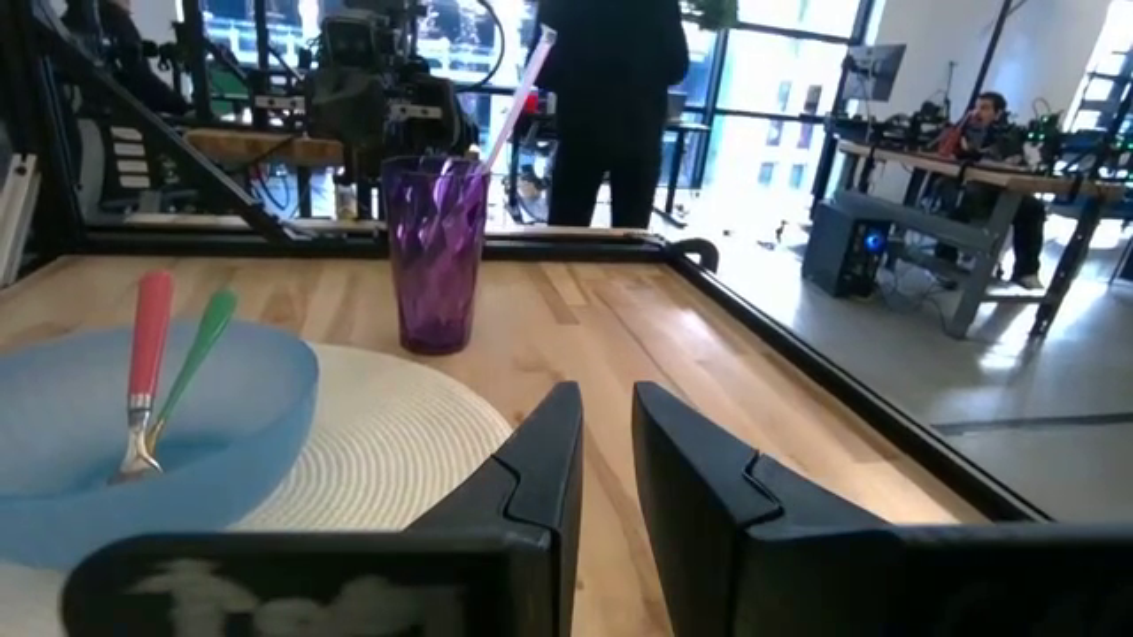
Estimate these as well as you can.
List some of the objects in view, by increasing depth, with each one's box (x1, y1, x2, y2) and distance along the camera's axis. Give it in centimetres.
- blue plastic bowl: [0, 322, 319, 570]; 36.1 cm
- green handled utensil: [147, 288, 237, 455]; 36.8 cm
- round cream placemat: [0, 345, 512, 637]; 38.3 cm
- wooden workbench: [0, 257, 979, 637]; 59.2 cm
- wooden workbench: [837, 140, 1124, 202]; 274.3 cm
- black computer tower: [802, 200, 890, 297]; 340.0 cm
- computer monitor: [843, 44, 906, 103]; 400.7 cm

